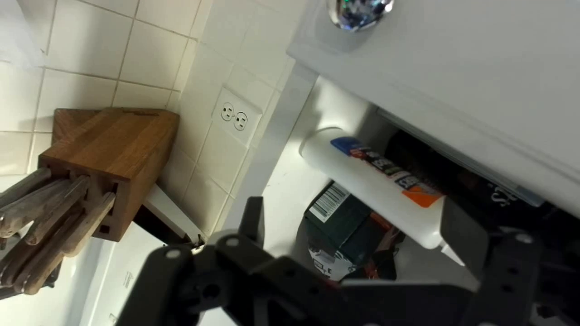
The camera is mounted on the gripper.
(1) Which is the far one, the point at (x=311, y=16) or the point at (x=242, y=101)?
A) the point at (x=311, y=16) B) the point at (x=242, y=101)
Solution: B
(2) Quick one: the point at (x=289, y=208) or the point at (x=445, y=28), which is farther out from the camera?
A) the point at (x=289, y=208) B) the point at (x=445, y=28)
Solution: A
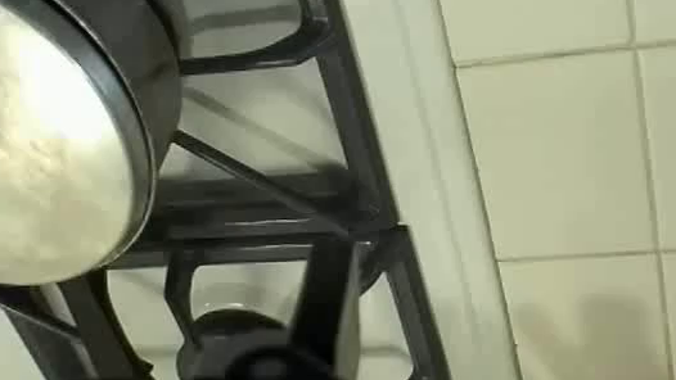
(3) Which is the far one, the point at (x=387, y=199) or the point at (x=157, y=340)?
A) the point at (x=157, y=340) B) the point at (x=387, y=199)
Solution: A
(4) Quick one: the point at (x=16, y=226) or the point at (x=188, y=162), which is farther out from the camera?
A) the point at (x=16, y=226) B) the point at (x=188, y=162)
Solution: B
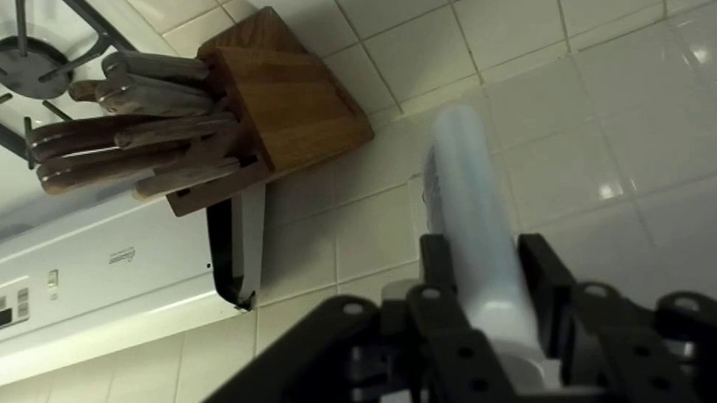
(5) Which is the far one, the point at (x=700, y=198) or the point at (x=421, y=46)?
A) the point at (x=421, y=46) B) the point at (x=700, y=198)
Solution: A
(6) Quick one: the point at (x=180, y=28) or the point at (x=74, y=186), which is farther out from the camera?
A) the point at (x=180, y=28) B) the point at (x=74, y=186)
Solution: A
